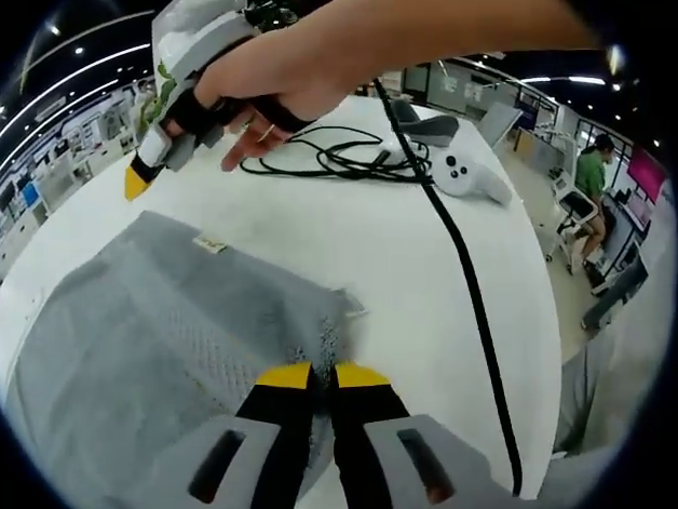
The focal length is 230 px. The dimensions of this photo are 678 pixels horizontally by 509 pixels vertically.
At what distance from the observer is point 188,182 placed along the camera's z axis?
0.294 m

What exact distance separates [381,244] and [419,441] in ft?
0.550

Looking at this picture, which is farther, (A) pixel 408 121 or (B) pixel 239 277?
(A) pixel 408 121

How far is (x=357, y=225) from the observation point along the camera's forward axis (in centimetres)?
22.1

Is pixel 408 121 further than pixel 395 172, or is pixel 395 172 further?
pixel 408 121

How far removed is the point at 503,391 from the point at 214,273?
0.772ft

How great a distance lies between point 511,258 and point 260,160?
0.372 metres

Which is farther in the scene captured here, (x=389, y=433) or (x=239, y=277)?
(x=239, y=277)

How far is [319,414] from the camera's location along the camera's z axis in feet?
0.307

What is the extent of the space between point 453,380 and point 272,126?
0.786ft

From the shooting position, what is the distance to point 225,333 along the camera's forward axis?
13.0 centimetres

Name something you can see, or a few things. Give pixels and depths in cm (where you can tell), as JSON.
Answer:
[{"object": "black cable", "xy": [462, 255]}, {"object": "grey headset", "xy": [425, 124], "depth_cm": 36.9}, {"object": "white table", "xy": [404, 266], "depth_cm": 18.6}, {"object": "small label", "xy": [213, 245], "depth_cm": 19.1}, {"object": "grey towel", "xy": [145, 320], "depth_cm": 12.7}, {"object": "white controller", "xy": [469, 174], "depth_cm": 25.9}]

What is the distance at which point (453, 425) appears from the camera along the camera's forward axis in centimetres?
9.5

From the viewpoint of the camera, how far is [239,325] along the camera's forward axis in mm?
135

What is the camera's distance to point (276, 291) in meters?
0.156

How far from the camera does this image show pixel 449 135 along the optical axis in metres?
0.379

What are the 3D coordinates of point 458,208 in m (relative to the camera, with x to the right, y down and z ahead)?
(0.152, -0.060, 0.260)

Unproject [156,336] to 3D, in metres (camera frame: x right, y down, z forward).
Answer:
(-0.134, 0.060, 0.120)
